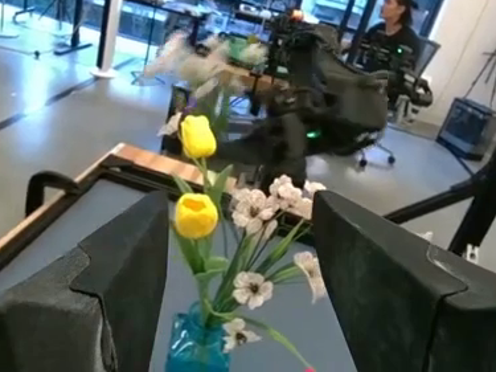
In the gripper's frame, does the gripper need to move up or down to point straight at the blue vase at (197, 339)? down
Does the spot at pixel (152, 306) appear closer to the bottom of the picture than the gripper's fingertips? yes
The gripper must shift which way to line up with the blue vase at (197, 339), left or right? left
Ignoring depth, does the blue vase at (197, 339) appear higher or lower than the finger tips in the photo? lower
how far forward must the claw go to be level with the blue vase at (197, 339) 0.26 metres
